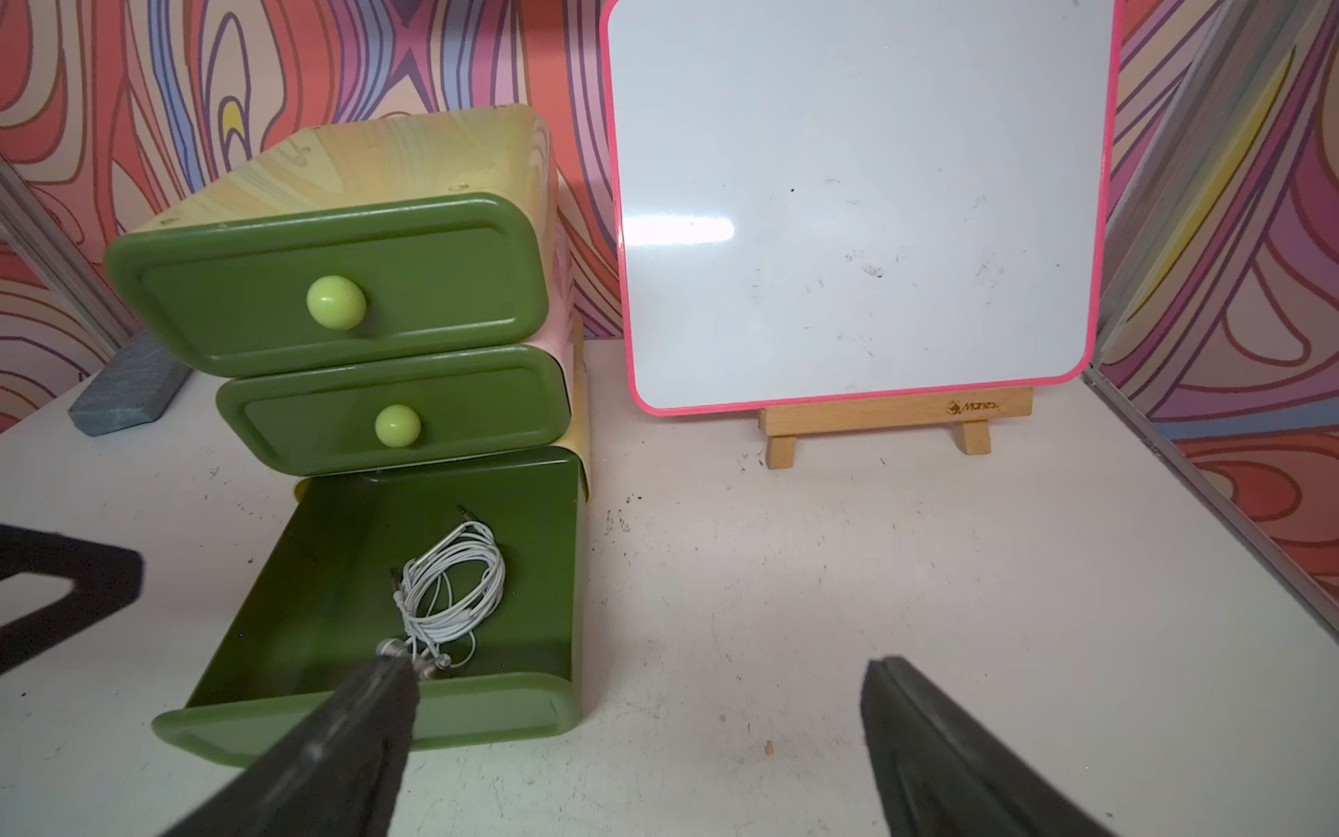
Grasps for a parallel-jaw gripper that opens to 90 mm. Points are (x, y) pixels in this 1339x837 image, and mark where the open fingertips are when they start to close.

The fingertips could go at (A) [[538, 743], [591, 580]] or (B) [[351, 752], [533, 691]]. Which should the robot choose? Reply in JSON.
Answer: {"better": "A", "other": "finger_hits_object"}

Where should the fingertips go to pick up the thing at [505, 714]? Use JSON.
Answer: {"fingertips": [[421, 737], [594, 668]]}

